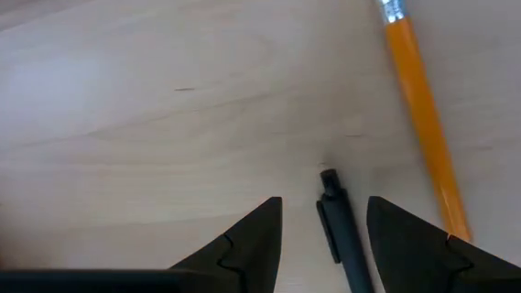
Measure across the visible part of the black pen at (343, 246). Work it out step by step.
Real size ≈ 1.3 cm
Edges: (330, 251), (360, 242)
Apparent size = √((360 - 330)² + (251 - 242)²) = 31 px
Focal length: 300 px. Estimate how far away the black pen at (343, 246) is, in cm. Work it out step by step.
Depth = focal length × real size / apparent size = 300 × 1.3 / 31 = 12.6 cm
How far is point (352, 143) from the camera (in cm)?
10.6
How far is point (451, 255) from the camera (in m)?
0.06
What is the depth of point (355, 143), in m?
0.11
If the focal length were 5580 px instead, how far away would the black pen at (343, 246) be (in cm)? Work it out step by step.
Depth = focal length × real size / apparent size = 5580 × 1.3 / 31 = 234.0 cm
